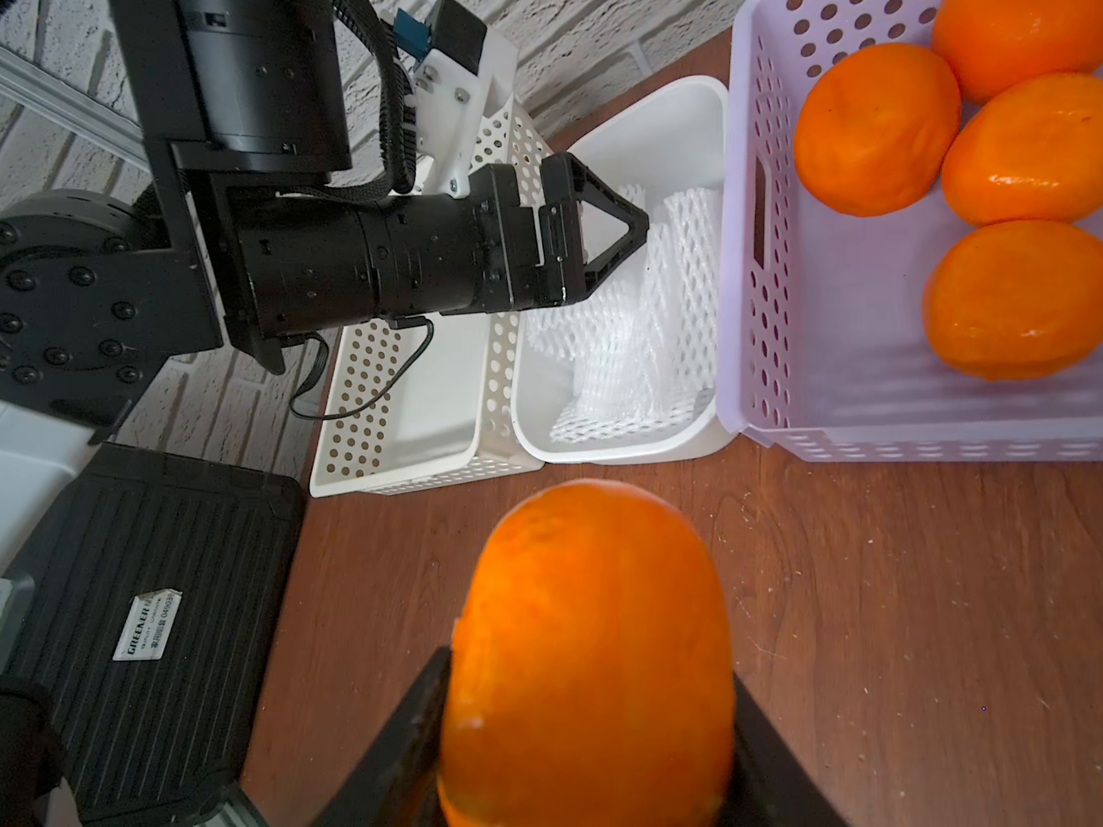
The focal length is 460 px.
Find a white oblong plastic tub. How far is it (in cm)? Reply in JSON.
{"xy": [657, 147], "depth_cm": 35.1}
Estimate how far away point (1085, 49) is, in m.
0.20
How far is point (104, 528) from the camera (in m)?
0.48
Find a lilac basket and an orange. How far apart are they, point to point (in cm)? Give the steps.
Lilac basket: at (836, 383), depth ≈ 25.6 cm
Orange: at (882, 110), depth ≈ 21.8 cm
Offset across the image ≈ 11.8 cm
Depth offset = 25.6 - 21.8 = 3.8 cm
Distance = sqrt(offset across the image^2 + depth offset^2) = sqrt(11.8^2 + 3.8^2) = 12.4 cm
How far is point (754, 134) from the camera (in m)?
0.26
